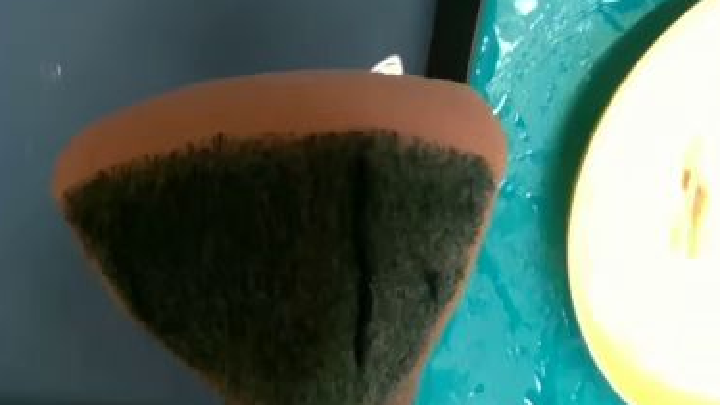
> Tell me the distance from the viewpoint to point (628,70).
Somewhere near 9.0 in.
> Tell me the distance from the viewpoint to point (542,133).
Somewhere near 9.1 in.
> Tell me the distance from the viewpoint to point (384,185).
Somewhere near 3.0 in.
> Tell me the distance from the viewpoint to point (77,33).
Somewhere near 8.2 in.
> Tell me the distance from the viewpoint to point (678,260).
Somewhere near 9.6 in.
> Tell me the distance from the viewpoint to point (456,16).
Somewhere near 8.4 in.
